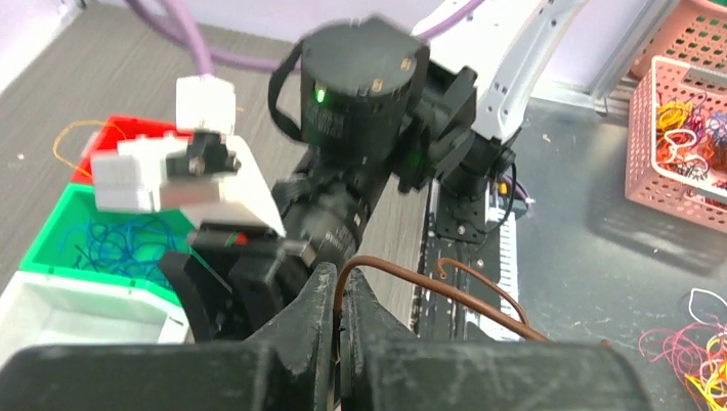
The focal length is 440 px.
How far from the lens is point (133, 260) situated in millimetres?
541

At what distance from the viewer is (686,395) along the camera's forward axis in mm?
543

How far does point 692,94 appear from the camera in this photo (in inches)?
32.69

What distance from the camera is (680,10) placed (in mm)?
778

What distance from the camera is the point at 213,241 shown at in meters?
0.208

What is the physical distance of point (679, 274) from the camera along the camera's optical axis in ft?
2.122

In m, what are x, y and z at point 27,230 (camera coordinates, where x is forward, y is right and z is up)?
(0.556, -0.444, -0.033)

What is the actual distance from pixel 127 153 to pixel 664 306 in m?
0.690

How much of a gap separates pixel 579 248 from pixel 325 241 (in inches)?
21.24

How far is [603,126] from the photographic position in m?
0.820

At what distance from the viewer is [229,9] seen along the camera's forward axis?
32.86 inches

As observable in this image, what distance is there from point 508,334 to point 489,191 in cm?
23.0

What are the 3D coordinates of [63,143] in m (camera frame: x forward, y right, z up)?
(0.646, -0.454, 0.094)

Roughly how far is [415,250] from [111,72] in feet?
1.976

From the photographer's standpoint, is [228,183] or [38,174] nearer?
[228,183]

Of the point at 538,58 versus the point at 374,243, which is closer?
the point at 538,58

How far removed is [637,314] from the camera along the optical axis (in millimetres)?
599

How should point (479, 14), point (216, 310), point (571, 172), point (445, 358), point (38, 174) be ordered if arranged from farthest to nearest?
point (571, 172) → point (38, 174) → point (479, 14) → point (216, 310) → point (445, 358)

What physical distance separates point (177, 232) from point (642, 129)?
0.738 meters

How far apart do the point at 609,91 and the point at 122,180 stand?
3.001 feet

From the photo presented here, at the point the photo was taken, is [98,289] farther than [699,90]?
No

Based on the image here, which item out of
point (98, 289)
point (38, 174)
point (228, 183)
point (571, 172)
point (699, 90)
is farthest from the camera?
point (699, 90)

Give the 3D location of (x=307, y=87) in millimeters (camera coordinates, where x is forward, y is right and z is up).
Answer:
(212, -27, 56)
